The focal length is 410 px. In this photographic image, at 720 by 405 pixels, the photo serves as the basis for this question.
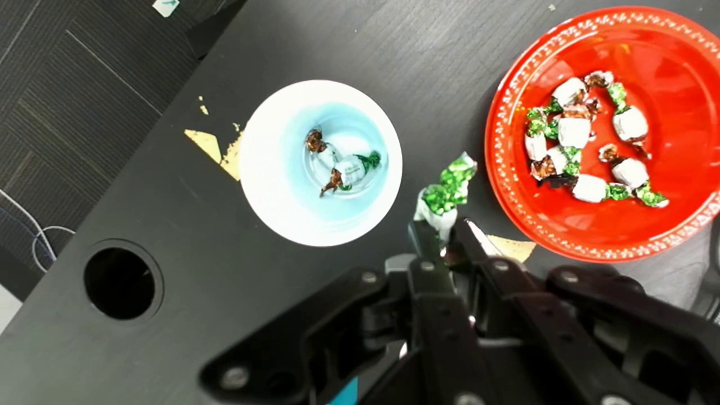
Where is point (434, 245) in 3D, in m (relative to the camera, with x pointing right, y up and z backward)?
(0.025, -0.015, -0.145)

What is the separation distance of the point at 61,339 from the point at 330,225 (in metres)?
0.346

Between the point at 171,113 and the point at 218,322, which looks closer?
the point at 171,113

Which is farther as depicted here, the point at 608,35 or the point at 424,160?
the point at 424,160

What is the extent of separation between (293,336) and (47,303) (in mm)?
436

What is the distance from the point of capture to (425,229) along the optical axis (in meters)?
0.158

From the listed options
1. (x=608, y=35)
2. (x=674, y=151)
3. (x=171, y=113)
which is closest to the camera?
(x=608, y=35)

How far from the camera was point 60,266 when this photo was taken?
40.0cm

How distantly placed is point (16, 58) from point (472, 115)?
1.411 m

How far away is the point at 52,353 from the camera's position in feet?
1.372

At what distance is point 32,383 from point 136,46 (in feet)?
3.231

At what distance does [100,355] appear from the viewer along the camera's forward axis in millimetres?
413

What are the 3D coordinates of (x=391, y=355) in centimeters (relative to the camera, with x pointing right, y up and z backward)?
(2.5, -13.8, -37.5)

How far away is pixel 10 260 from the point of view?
49.62 inches

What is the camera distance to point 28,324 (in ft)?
1.361

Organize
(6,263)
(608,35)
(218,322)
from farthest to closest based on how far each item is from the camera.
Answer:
(6,263) > (218,322) > (608,35)

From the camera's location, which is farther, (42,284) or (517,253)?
(42,284)

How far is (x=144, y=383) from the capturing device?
16.28 inches

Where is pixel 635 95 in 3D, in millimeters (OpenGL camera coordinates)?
(208, 83, -316)

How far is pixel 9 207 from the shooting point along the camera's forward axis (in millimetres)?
1259

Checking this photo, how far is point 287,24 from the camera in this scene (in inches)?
13.50

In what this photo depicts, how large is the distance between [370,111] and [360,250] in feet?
0.537

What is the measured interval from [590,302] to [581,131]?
0.236 metres
